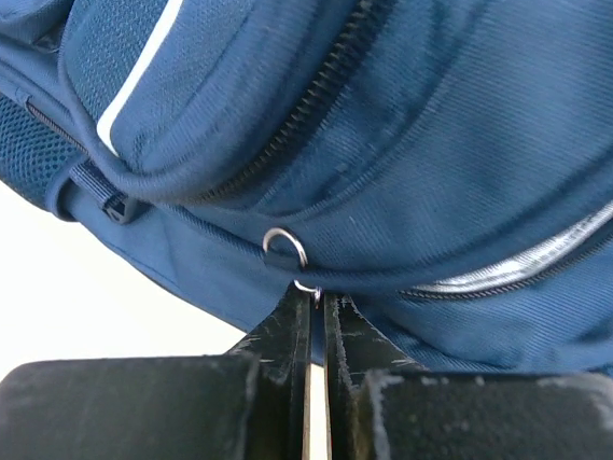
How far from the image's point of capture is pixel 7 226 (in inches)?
10.42

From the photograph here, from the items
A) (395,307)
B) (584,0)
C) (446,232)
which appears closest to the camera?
(584,0)

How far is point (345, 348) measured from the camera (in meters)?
0.084

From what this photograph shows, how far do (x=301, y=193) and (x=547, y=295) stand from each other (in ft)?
0.249

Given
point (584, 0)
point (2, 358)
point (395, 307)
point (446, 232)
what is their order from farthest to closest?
point (2, 358), point (395, 307), point (446, 232), point (584, 0)

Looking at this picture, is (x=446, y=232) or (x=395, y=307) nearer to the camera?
(x=446, y=232)

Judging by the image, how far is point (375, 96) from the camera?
0.307 ft

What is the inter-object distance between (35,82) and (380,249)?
138 mm

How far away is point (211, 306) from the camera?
174 mm

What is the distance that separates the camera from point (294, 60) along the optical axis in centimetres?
8.8

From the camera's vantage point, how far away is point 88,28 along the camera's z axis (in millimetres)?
119

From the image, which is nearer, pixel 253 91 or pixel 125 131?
pixel 253 91

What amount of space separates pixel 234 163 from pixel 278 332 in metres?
0.040

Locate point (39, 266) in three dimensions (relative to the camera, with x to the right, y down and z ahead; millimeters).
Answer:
(-160, 22, 257)

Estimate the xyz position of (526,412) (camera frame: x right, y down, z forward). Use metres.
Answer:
(0.016, 0.014, 0.031)

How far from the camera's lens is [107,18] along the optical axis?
114mm

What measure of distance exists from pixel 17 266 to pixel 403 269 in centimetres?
24.9

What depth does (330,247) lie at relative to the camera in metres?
0.114

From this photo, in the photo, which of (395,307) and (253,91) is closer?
(253,91)

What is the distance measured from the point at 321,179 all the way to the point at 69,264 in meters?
0.210

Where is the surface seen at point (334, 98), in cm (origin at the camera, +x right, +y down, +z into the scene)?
(0.6, -3.0, 9.7)

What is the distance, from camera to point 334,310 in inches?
4.25
